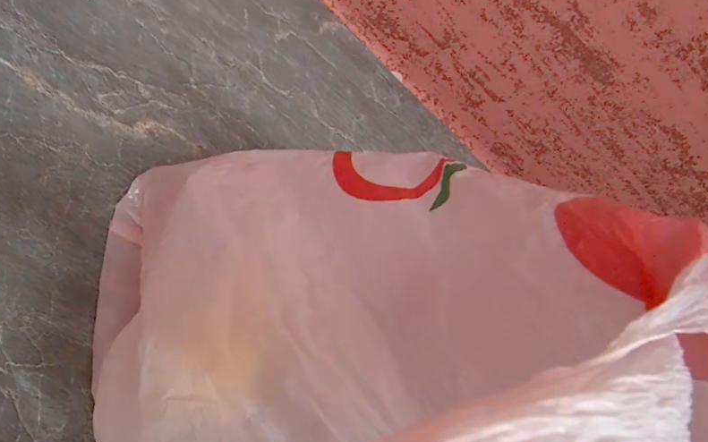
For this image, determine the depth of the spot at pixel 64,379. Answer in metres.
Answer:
From the lens, the spot at pixel 64,379 is about 0.272 m away.
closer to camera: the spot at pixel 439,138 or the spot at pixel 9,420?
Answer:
Of the spot at pixel 439,138 and the spot at pixel 9,420, the lower depth value goes to the spot at pixel 9,420.
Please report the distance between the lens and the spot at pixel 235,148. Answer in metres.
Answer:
The depth at the spot at pixel 235,148 is 0.444 m.
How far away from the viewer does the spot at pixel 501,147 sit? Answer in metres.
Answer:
The camera sees the spot at pixel 501,147 at a depth of 0.769 m.
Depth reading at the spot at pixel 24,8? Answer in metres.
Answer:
The camera sees the spot at pixel 24,8 at a depth of 0.341 m.
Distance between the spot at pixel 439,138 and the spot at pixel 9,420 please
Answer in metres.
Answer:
The segment joining the spot at pixel 439,138 and the spot at pixel 9,420 has a length of 0.532 m.
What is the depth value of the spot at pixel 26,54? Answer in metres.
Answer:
The spot at pixel 26,54 lies at roughly 0.329 m from the camera.
